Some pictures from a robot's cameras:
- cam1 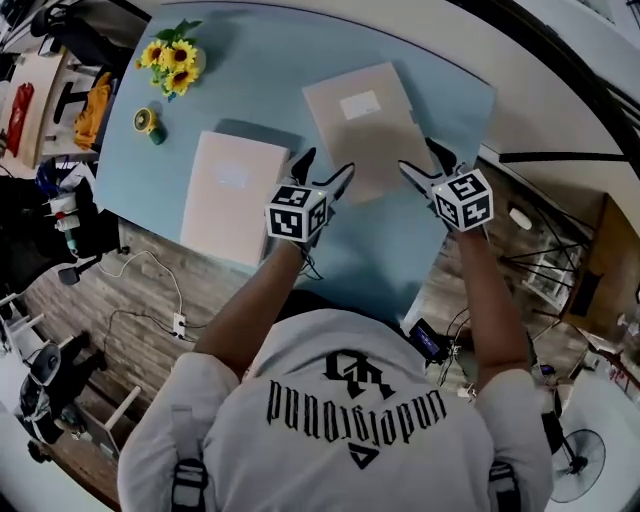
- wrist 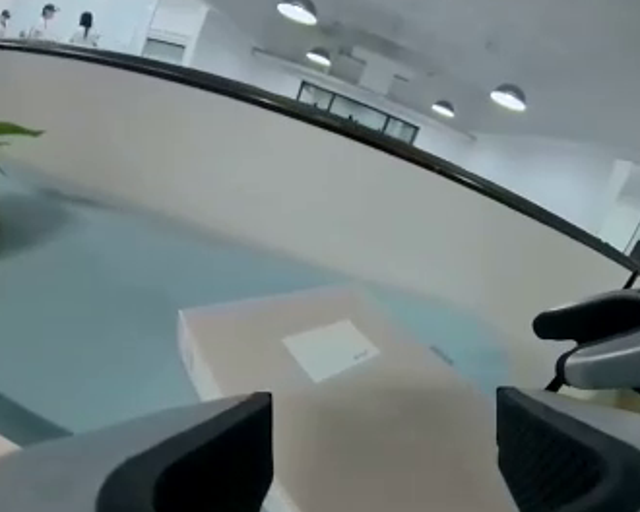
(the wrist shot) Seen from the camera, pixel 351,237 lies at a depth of 21.0 in.
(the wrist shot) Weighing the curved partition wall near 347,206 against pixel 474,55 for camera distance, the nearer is the curved partition wall near 347,206.
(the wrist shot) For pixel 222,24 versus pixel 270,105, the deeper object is pixel 222,24.
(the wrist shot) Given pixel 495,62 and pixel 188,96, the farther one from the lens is pixel 495,62.
